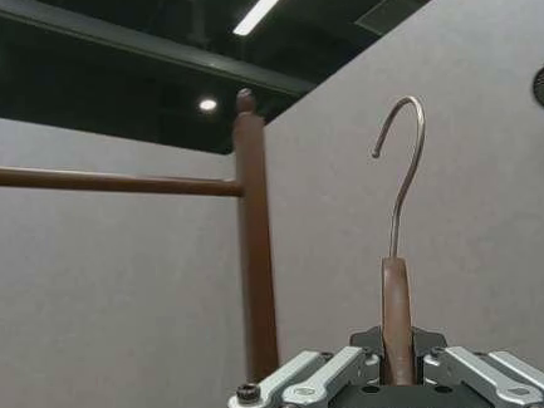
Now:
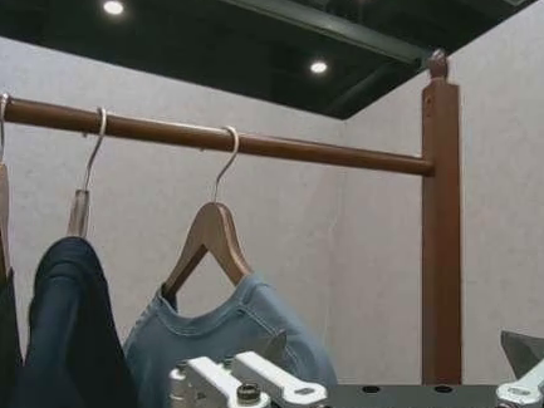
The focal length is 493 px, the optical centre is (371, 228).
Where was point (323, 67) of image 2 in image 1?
[212, 104]
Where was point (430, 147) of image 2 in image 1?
[240, 170]
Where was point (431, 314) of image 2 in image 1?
[246, 314]
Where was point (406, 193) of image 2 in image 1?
[288, 220]
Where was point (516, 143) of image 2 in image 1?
[376, 165]
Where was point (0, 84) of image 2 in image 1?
out of view
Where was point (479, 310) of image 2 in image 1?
[359, 322]
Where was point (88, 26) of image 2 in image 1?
out of view
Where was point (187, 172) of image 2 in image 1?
[62, 218]
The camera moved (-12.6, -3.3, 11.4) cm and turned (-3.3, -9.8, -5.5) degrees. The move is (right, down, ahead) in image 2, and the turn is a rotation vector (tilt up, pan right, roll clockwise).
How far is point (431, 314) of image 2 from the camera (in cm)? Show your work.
Match in image 1: (246, 314)
Lens distortion: small
With the camera's turn undone = (246, 314) rotated by (3.3, 9.8, 5.5) degrees = (327, 275)
Disparity in x = 327 - 431 = -104 px
Pixels from centre = 327 - 371 = -44 px
Depth = (focal length × move right - pixels from centre × move ahead) / disparity = (493 × (-12.6) - (-44) × 11.4) / (-104) = (-6211.8 - (-501.6)) / (-104) = -5710.2 / (-104) = 54.9 cm
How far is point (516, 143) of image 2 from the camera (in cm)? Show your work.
Match in image 1: (376, 165)
Lens distortion: small
With the camera's turn undone = (376, 165) rotated by (3.3, 9.8, 5.5) degrees = (469, 139)
Disparity in x = 469 - 516 = -47 px
Pixels from centre = 469 - 371 = 98 px
Depth = (focal length × move right - pixels from centre × move ahead) / disparity = (493 × (-12.6) - 98 × 11.4) / (-47) = (-6211.8 - 1117.2) / (-47) = -7329 / (-47) = 155.9 cm
